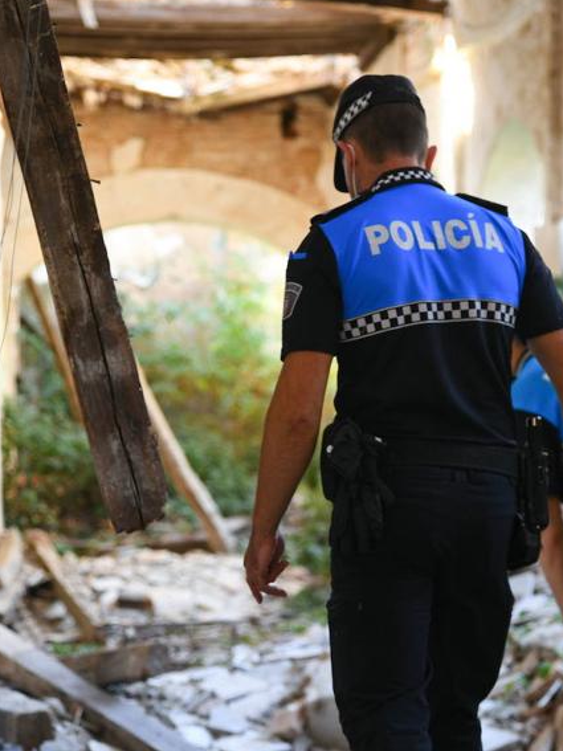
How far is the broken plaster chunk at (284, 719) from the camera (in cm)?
521.1
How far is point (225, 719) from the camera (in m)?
5.44
